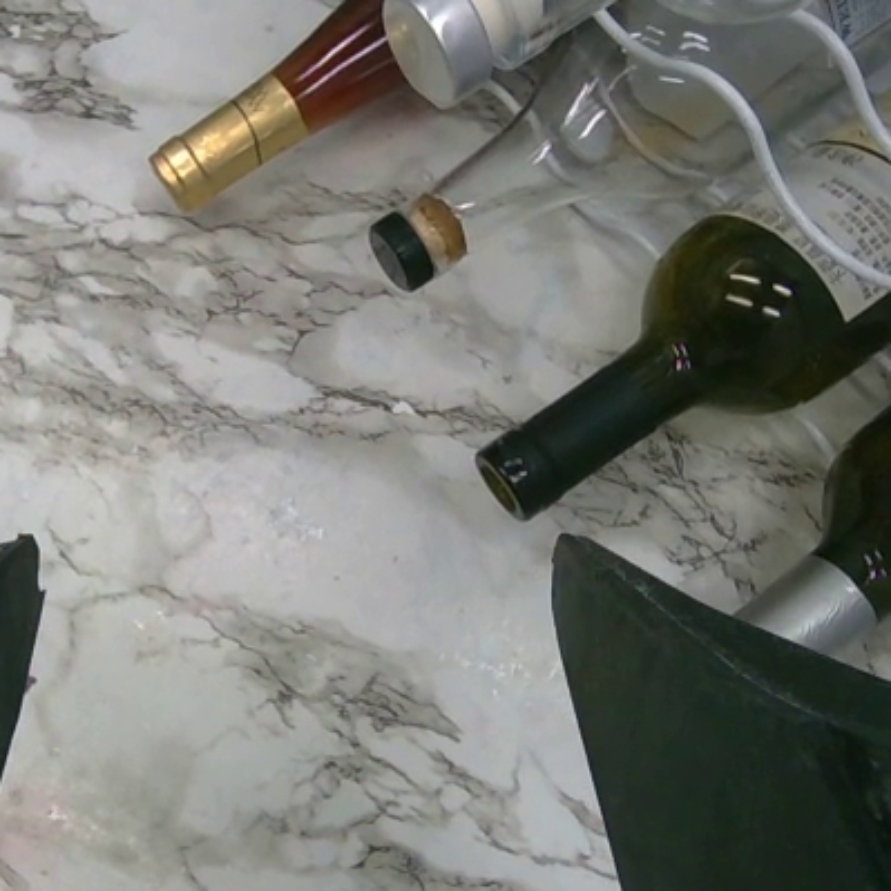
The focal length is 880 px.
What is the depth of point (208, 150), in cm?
35.4
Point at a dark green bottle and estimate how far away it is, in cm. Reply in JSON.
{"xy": [753, 322], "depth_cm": 28.7}
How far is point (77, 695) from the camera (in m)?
0.343
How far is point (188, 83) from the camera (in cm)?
41.9
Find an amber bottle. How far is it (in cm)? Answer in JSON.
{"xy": [342, 70], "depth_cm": 35.4}
